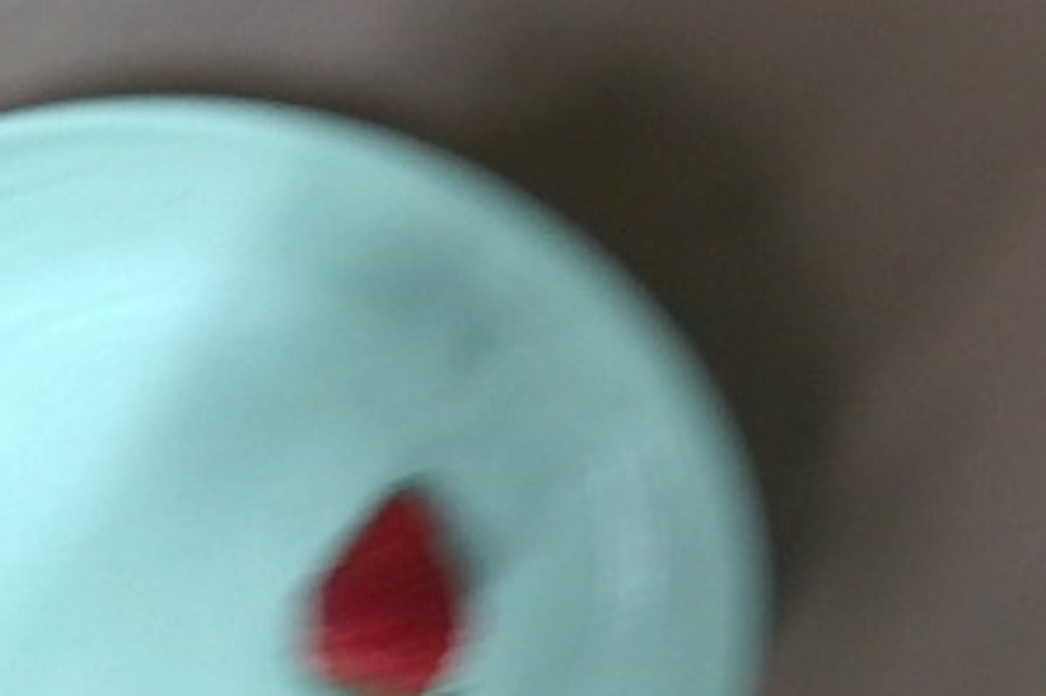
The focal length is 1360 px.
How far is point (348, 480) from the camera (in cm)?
25.0
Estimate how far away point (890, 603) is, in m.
0.284
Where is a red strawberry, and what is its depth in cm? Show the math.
Location: (386, 617)
Edges: (351, 690), (436, 521)
Apparent size = √((436 - 351)² + (690 - 521)²) = 189 px
True size ≈ 3.3 cm
Distance = focal length · true size / apparent size = 1360 · 3.3 / 189 = 23.7 cm
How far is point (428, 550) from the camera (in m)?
0.247
